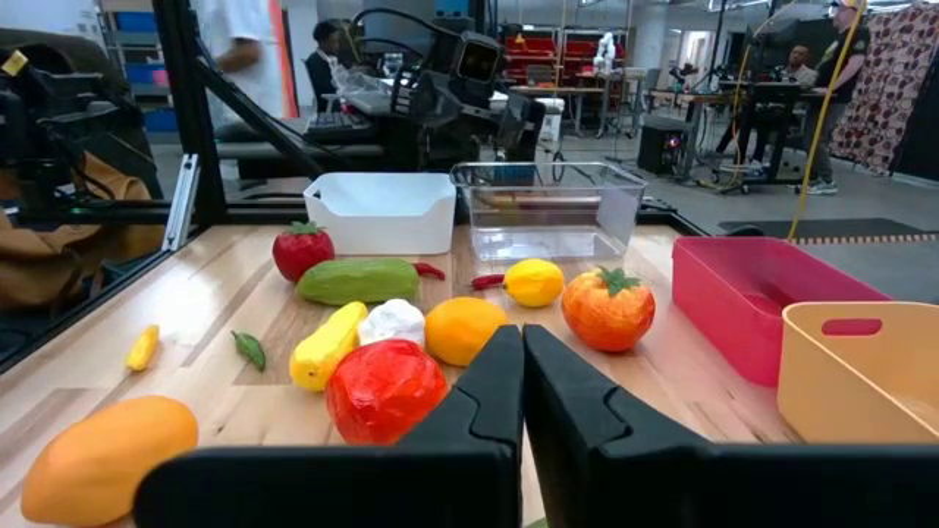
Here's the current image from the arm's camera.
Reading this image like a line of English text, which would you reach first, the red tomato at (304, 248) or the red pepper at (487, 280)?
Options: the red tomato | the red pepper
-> the red tomato
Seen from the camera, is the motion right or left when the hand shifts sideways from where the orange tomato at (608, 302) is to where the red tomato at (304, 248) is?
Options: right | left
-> left
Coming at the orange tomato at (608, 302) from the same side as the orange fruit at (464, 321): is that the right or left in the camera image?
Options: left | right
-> left
